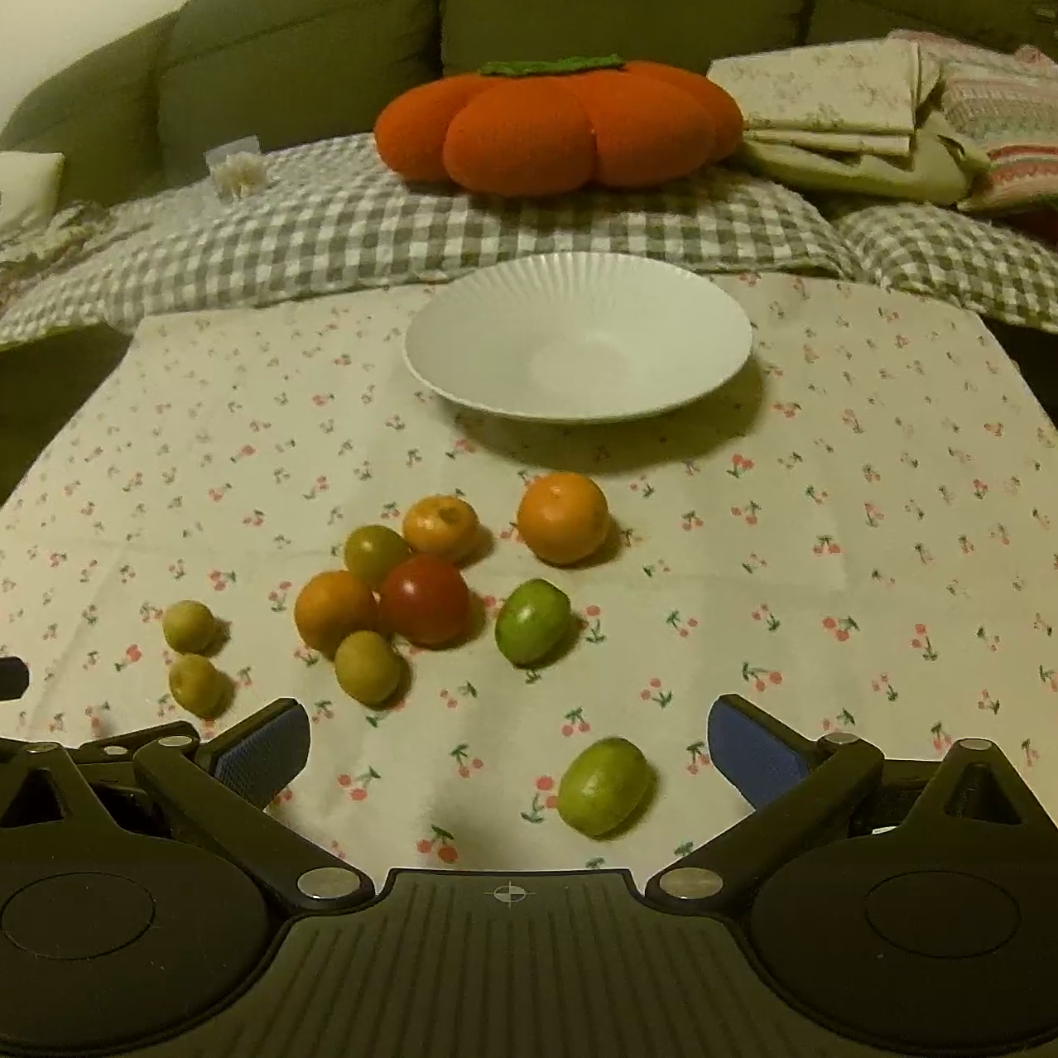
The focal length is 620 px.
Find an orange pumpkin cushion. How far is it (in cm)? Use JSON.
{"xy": [499, 129], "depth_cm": 42.5}
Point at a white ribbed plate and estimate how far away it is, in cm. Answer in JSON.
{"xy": [573, 334], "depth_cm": 41.7}
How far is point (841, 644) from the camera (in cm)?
24.3
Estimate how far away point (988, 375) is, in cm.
34.6
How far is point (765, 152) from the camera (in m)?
0.539
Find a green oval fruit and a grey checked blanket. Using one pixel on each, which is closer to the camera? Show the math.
Green oval fruit: at (536, 618), depth: about 24.7 cm
Grey checked blanket: at (338, 223), depth: about 50.9 cm
Comparison: 24.7 < 50.9
Closer: green oval fruit
